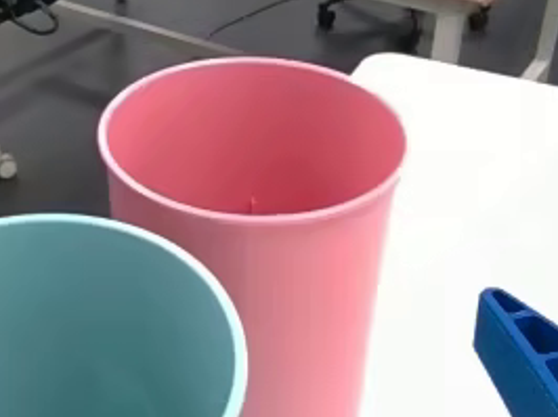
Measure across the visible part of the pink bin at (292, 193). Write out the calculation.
Actual span ≈ 22.2 cm
Edges: (213, 62), (356, 415)
Span in the image = √((356 − 213)² + (415 − 62)²) = 381 px
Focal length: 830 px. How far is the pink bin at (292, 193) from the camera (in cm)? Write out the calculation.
Distance from the camera = focal length × actual span / span in the image = 830 × 22.2 / 381 = 48.4 cm
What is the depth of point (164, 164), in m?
0.503
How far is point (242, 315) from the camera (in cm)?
39.3
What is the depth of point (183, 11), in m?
3.286
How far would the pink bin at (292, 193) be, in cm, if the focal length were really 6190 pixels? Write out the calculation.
Distance from the camera = focal length × actual span / span in the image = 6190 × 22.2 / 381 = 360.7 cm
